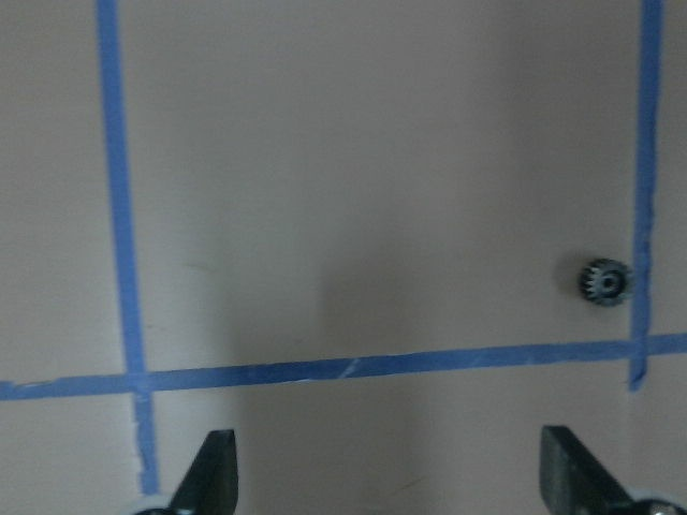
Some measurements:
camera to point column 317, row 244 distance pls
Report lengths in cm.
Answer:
~24 cm
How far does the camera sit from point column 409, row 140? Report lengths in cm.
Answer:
~23 cm
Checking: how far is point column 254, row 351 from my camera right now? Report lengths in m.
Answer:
~0.24 m
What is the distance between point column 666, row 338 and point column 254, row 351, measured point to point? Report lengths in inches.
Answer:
~8 in
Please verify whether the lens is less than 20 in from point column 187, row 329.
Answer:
yes
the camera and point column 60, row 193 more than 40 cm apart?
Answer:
no
